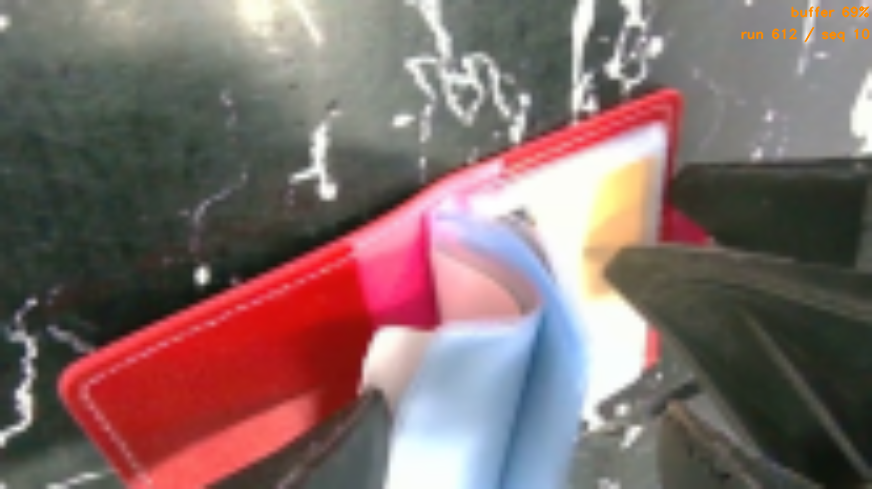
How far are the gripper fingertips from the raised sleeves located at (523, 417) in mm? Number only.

14

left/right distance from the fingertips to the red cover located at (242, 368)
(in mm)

59 left

